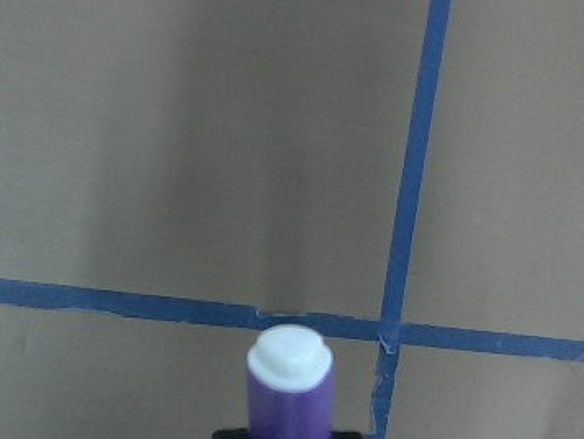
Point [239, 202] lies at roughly 31.7 cm from the camera.
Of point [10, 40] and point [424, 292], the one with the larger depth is point [424, 292].
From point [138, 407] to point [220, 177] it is 10.1 cm.
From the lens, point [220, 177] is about 31.3 cm away.
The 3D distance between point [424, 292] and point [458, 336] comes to 2.8 cm.
